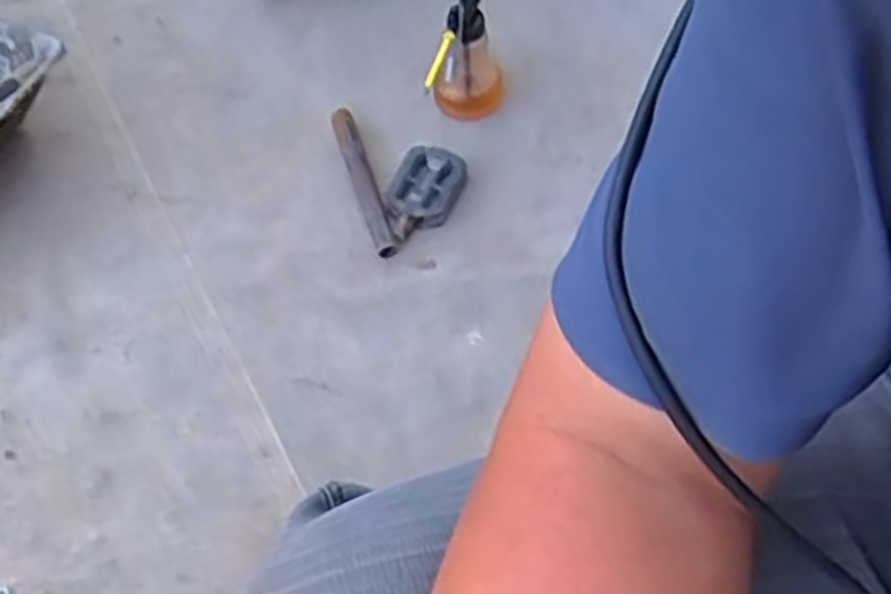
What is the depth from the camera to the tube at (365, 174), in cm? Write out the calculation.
Edge pixels: (336, 109), (390, 256)
Actual size across the view ≈ 16.8 cm
Size in the image = √((390 - 336)² + (256 - 109)²) = 157 px
Focal length ≈ 990 px
Distance = focal length · actual size / size in the image = 990 · 16.8 / 157 = 105.9 cm
